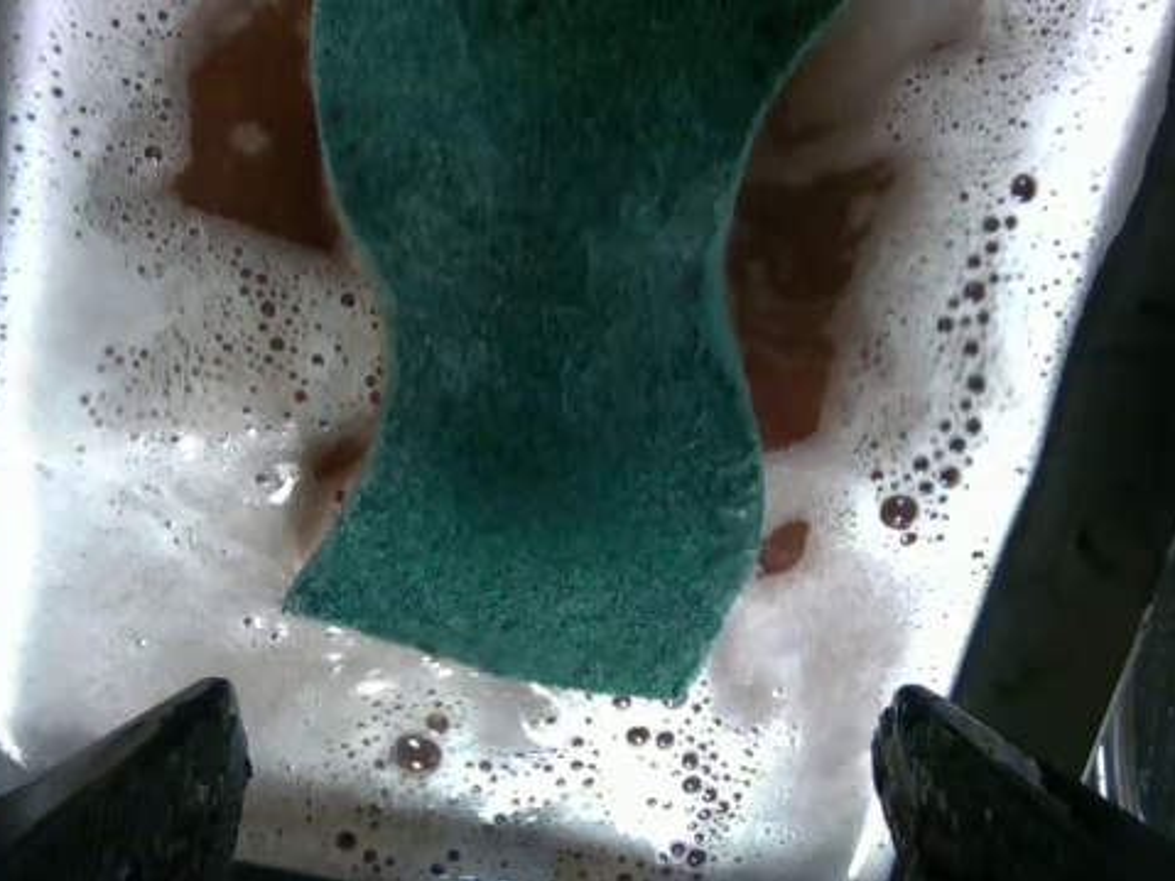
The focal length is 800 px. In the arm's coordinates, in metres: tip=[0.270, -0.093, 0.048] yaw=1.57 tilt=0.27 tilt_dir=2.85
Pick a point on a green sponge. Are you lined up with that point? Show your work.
Green sponge: at (538, 550)
Where the gripper would land: (543, 629)
Error right in the picture ≈ -0.001 m
Error up in the picture ≈ 0.013 m
Picture right, in the arm's axes = (cos(yaw), sin(yaw)) = (cos(1.57), sin(1.57)) = (0.001, 1.000)
Picture up, in the arm's axes = (-sin(yaw), cos(yaw)) = (-1.000, 0.001)
Move = error right * picture right + error up * picture up = -0.001 * (0.001, 1.000) + 0.013 * (-1.000, 0.001) = (-0.013, -0.001) m
Goal = tip + move = (0.270, -0.093) + (-0.013, -0.001) = (0.257, -0.094) m
Length of the move = sqrt((-0.013)^2 + (-0.001)^2) = 0.013 m
Lined up (within 0.02 m)? 0.013 < 0.02, so yes
